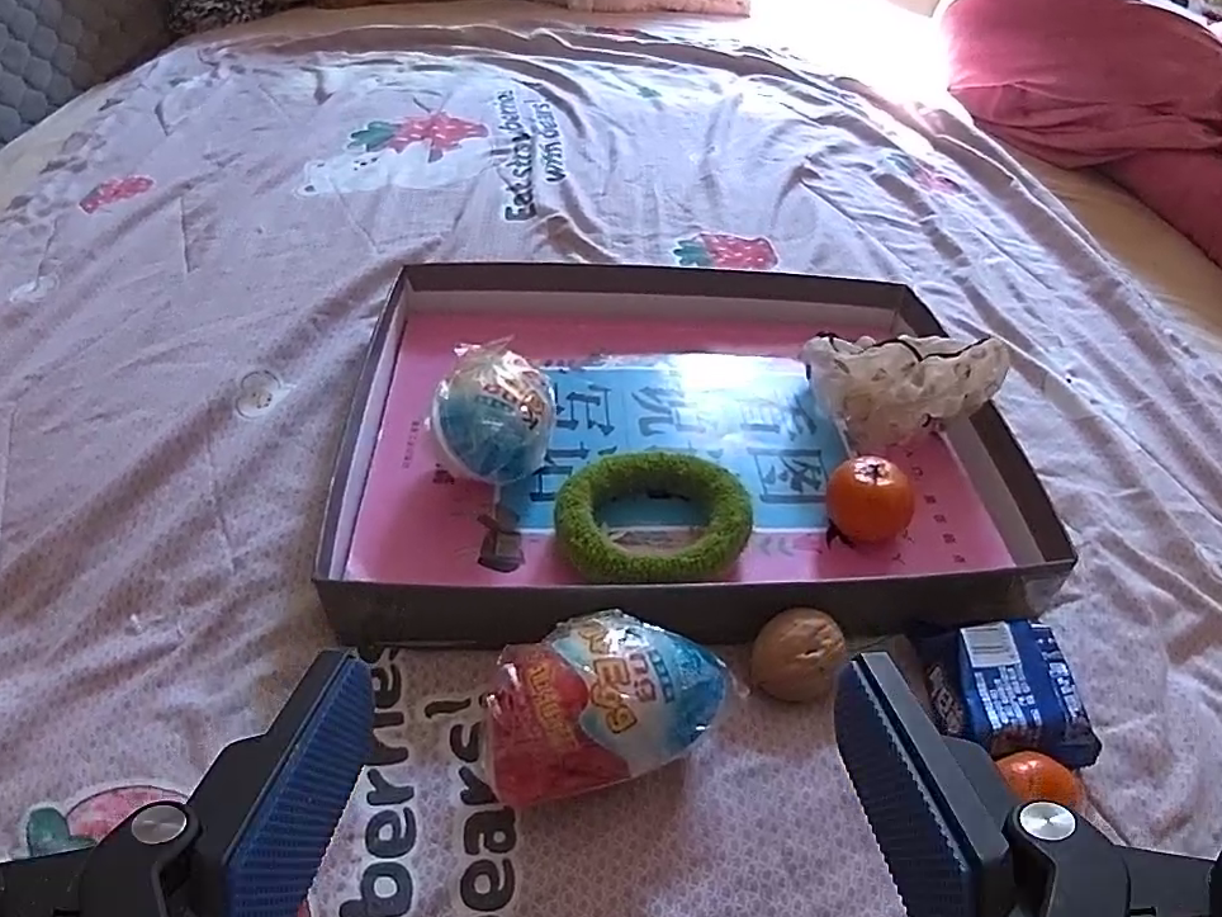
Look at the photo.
Real dimensions only: which is smaller, the toy egg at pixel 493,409 or the orange at pixel 874,500? -> the orange
The shallow grey box at pixel 373,615 is where the orange at pixel 874,500 has to end up. Which way does it move, left or right? -> left
Is the orange at pixel 874,500 down or up from the blue pack as it appears in the image? -> up
On screen, is the toy egg positioned down or up compared with the shallow grey box at pixel 373,615? -> up
Keeping the orange at pixel 874,500 where it is, which way must the toy egg be moved to reach it, right or left? -> right
one word, left or right: which side of the blue pack is the toy egg on in the picture? -> left
